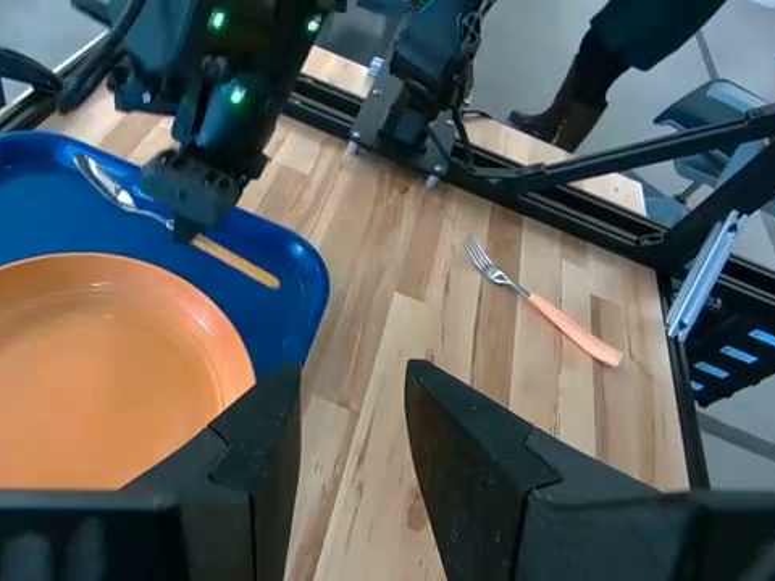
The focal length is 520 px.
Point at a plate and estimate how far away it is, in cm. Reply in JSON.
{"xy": [50, 372], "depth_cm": 39.1}
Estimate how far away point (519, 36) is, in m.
2.717
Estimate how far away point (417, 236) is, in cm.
59.3
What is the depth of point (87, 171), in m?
0.518
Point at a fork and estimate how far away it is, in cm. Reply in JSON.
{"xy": [548, 309], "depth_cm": 57.0}
